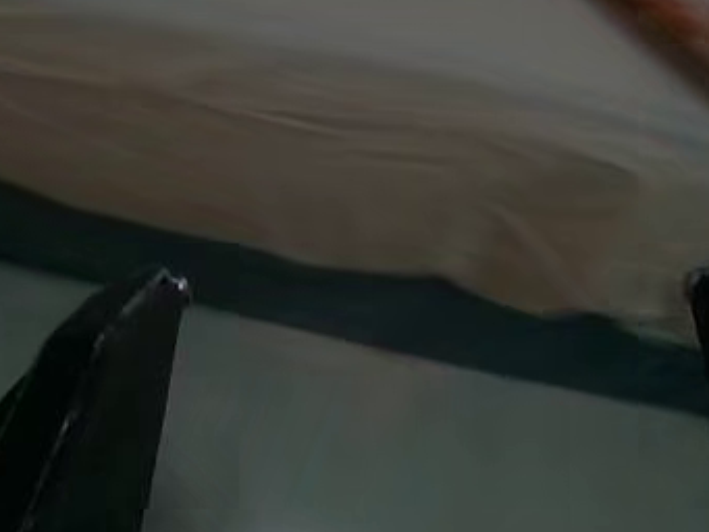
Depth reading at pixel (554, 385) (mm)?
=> 932
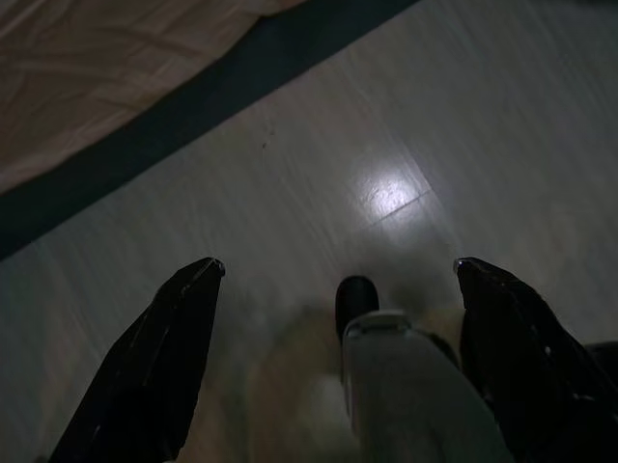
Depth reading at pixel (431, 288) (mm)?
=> 613
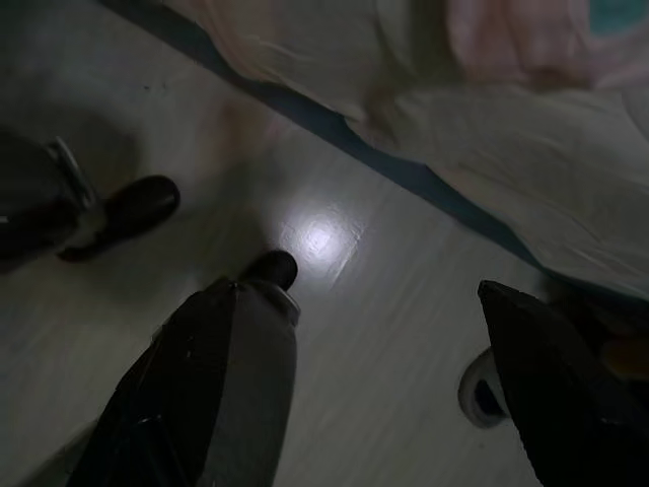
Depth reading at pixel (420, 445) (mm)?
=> 683
